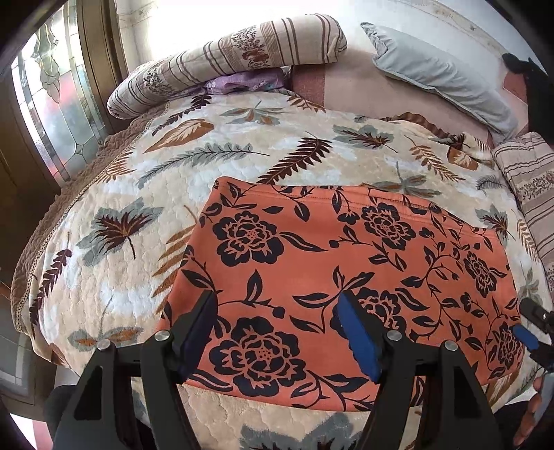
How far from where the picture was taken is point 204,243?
0.695 feet

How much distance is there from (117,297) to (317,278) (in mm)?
234

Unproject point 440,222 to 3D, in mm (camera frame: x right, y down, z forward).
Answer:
(246, -24, 249)

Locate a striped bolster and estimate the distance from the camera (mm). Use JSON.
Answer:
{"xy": [229, 66], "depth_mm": 400}

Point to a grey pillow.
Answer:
[440,76]

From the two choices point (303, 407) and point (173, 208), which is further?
point (173, 208)

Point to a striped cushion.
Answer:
(533, 187)

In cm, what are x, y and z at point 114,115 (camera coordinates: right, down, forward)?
(-58.4, -44.1, 50.0)

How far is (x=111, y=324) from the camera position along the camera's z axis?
0.18 m

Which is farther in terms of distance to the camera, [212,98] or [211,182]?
[212,98]

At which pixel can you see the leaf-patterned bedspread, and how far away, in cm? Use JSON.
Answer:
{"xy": [215, 163], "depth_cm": 34.9}

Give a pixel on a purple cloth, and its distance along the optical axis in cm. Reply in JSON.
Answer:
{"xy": [242, 81], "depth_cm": 44.7}

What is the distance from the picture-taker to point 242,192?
0.893 ft

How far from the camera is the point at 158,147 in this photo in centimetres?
39.6

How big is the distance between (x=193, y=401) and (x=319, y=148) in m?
0.43

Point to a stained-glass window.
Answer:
(52,104)

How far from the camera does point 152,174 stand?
339mm

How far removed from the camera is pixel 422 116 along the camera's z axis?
1.405ft

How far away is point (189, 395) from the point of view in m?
0.15

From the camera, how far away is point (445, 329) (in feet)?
0.51

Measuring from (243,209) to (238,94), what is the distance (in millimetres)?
449

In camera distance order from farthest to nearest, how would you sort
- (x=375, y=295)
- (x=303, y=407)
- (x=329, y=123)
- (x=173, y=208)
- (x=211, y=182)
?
(x=329, y=123) → (x=211, y=182) → (x=173, y=208) → (x=375, y=295) → (x=303, y=407)

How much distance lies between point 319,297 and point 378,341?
0.12m
